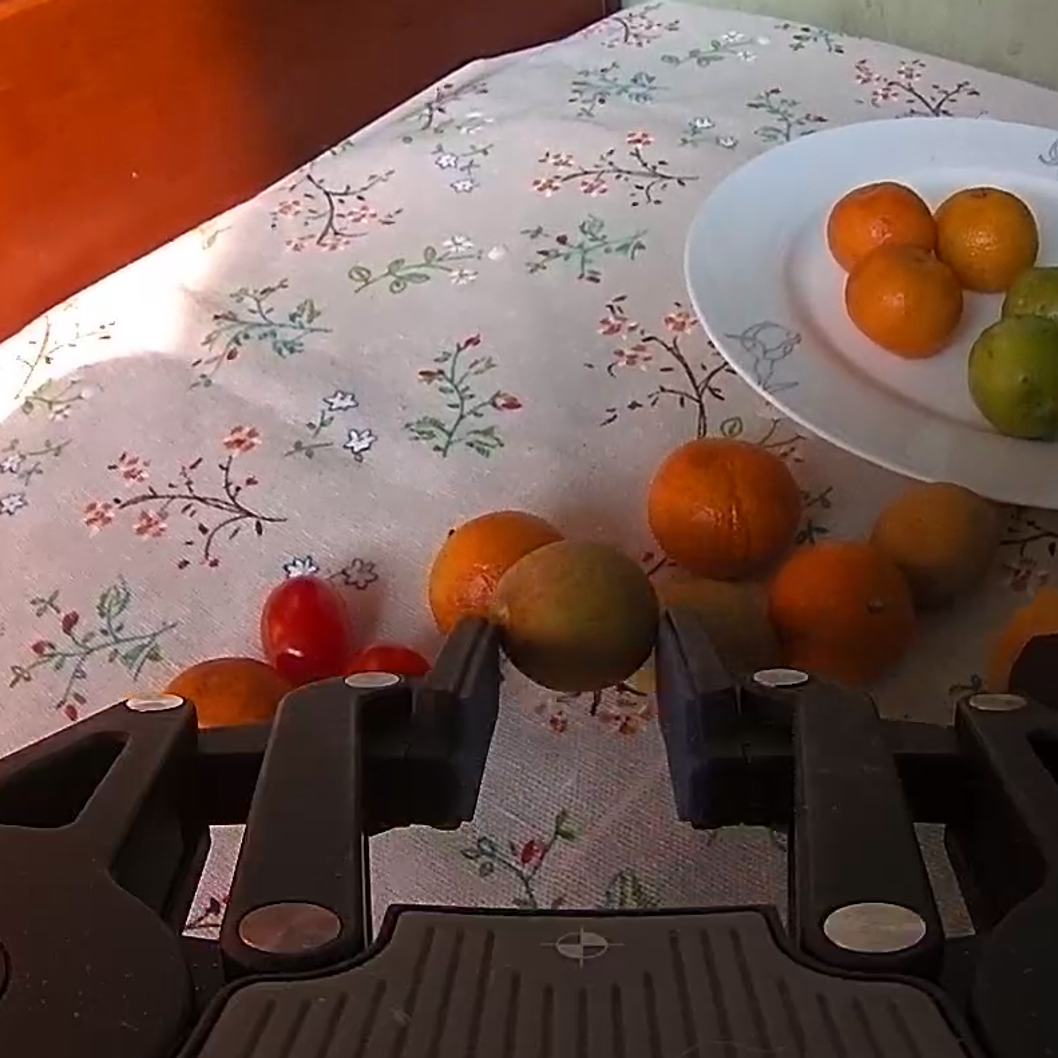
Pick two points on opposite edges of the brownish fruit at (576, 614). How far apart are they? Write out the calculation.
True span: about 2.4 cm
Edges: (549, 544), (605, 686)
Span in the image = sqrt((605 - 549)^2 + (686 - 544)^2) = 153 px
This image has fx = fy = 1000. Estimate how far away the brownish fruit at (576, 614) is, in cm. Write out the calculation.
Depth = focal length * true span / span in the image = 1000 * 2.4 / 153 = 15.7 cm
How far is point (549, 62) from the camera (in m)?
0.454
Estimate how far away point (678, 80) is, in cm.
43.0
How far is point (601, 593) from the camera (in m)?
0.155
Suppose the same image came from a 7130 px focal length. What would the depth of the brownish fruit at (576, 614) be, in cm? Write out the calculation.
Depth = focal length * true span / span in the image = 7130 * 2.4 / 153 = 111.8 cm
